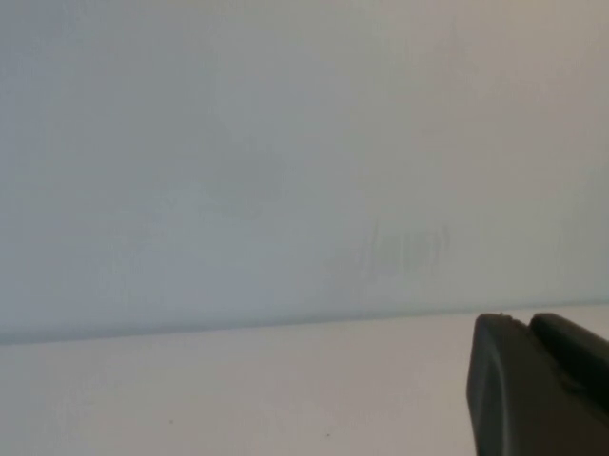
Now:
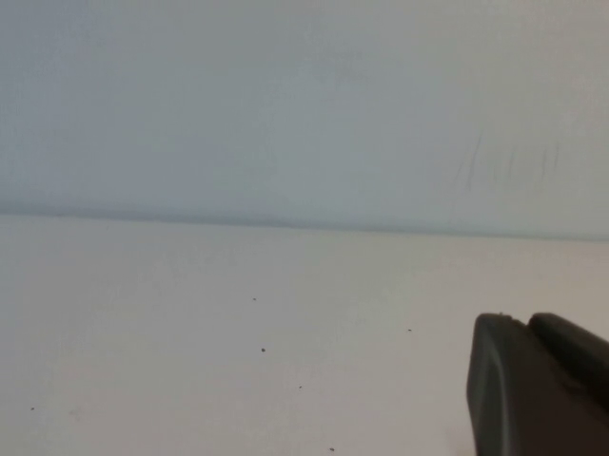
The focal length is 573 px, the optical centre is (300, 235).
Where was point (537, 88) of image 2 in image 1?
[421, 183]
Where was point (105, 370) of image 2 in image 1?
out of view
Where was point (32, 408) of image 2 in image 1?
out of view
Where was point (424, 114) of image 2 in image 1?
[323, 213]
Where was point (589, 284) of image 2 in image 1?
hidden
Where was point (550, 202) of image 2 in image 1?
[447, 282]
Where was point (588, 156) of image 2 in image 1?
[475, 238]
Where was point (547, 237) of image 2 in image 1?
[449, 313]
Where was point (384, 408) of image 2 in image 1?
out of view
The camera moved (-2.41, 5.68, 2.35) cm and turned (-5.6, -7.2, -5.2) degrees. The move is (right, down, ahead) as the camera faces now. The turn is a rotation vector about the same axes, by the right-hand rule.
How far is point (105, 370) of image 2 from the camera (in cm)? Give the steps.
Match in image 1: out of view, so can't triangulate
Depth by eye: about 50.3 cm
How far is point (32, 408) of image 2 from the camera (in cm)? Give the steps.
Match in image 1: out of view, so can't triangulate
Depth by eye: about 45.4 cm
